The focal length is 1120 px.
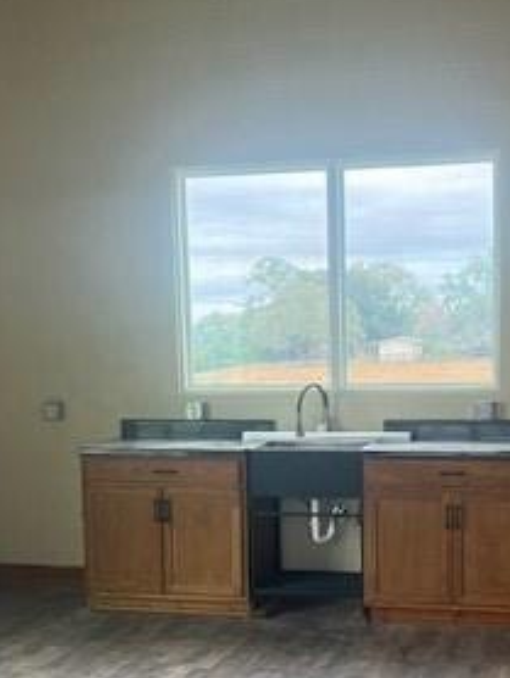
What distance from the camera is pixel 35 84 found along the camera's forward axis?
6.61 m

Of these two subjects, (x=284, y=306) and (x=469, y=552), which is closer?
(x=469, y=552)

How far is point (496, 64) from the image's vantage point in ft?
19.2

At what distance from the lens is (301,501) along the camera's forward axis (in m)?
5.96

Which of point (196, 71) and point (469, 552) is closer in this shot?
point (469, 552)

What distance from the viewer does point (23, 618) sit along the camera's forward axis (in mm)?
5771

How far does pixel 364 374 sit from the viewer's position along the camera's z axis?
606 cm

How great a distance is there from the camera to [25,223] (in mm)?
6627

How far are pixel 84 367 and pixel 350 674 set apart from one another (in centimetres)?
267

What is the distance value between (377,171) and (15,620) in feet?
9.92

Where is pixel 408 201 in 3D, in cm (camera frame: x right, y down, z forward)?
(82, -72, 604)

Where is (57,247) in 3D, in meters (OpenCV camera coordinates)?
(-1.12, -0.50, 6.57)

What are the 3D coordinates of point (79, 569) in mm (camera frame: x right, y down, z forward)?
(-1022, 1340, 6462)

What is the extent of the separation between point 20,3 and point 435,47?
2350mm

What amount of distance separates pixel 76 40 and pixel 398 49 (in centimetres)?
181

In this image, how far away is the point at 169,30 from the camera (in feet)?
20.9

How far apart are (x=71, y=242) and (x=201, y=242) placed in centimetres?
75

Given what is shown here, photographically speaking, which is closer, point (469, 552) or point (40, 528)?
point (469, 552)

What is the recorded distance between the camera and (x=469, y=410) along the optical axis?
5831mm

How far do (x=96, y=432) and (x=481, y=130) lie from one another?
106 inches

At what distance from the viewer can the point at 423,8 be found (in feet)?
19.6
